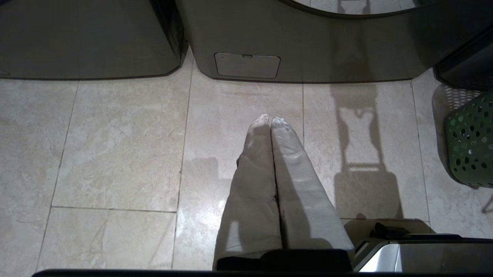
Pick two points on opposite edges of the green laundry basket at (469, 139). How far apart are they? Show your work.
Real size ~ 20.9 cm
Edges: (469, 102), (469, 184)
Size in pixels = 184 - 102 = 82 px
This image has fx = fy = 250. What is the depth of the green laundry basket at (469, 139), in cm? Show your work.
Distance = focal length * real size / size in pixels = 250 * 20.9 / 82 = 63.7 cm
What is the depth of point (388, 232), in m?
0.474
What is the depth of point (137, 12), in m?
0.506
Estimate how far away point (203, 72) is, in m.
0.735
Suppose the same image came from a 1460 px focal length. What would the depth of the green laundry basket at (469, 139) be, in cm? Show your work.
Distance = focal length * real size / size in pixels = 1460 * 20.9 / 82 = 372.1 cm
